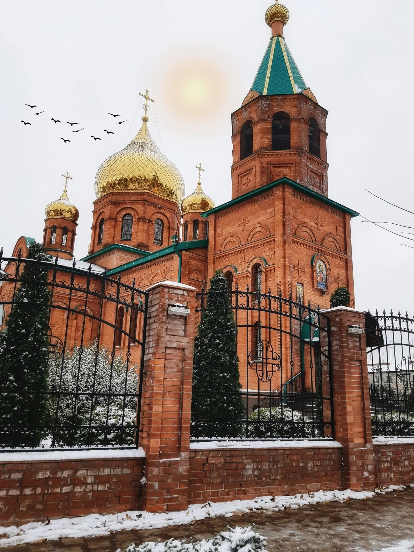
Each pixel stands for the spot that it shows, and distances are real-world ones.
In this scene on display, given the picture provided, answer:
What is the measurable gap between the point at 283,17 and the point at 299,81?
3.99 metres

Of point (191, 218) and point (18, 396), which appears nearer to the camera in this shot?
point (18, 396)

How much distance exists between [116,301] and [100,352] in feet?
34.1

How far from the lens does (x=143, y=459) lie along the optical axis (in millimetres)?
4434

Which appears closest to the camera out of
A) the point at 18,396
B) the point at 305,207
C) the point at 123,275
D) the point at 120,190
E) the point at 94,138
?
the point at 18,396

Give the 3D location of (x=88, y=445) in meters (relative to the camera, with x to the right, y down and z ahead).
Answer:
(-1.20, 1.71, 4.37)

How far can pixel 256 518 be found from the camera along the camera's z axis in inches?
171

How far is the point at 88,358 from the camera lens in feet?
40.5

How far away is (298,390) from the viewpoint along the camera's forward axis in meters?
12.6

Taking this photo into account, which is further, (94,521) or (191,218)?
(191,218)

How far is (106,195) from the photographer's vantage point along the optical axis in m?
25.2

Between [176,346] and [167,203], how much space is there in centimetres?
2138

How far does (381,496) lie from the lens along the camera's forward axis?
18.2 feet

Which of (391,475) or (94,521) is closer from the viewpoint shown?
(94,521)

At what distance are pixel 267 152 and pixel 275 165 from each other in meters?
0.60

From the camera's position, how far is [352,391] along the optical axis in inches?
229

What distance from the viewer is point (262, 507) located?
4.67 metres

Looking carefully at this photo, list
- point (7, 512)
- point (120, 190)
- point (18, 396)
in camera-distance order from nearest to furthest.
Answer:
point (7, 512) → point (18, 396) → point (120, 190)

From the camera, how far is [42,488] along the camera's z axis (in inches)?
154

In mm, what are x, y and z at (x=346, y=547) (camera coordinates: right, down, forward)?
(1157, 2253, 3594)

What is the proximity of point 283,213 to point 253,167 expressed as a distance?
3.27 meters

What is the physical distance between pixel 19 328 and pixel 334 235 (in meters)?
13.0

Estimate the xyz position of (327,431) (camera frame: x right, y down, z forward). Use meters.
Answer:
(1.68, 2.17, 6.03)
